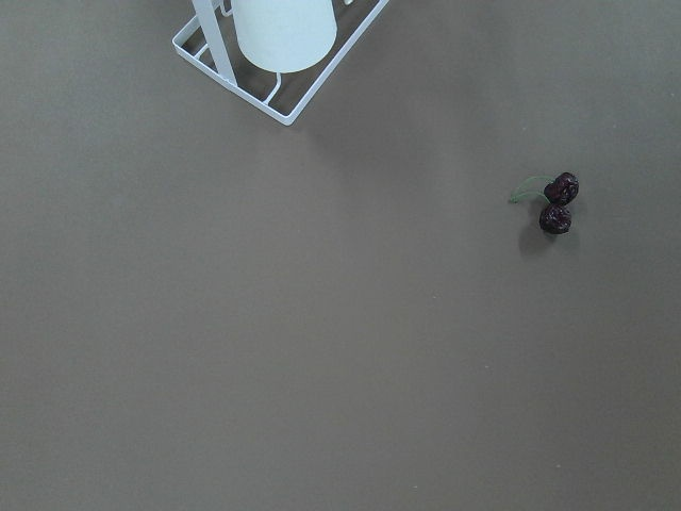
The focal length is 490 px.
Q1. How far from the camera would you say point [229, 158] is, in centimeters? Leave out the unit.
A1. 43.9

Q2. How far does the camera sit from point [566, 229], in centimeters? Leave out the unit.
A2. 41.3

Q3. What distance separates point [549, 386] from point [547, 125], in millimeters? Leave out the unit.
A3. 233

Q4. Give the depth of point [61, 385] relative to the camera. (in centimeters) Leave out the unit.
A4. 39.2

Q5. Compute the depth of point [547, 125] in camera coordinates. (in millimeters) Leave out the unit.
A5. 452

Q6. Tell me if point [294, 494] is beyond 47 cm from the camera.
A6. No

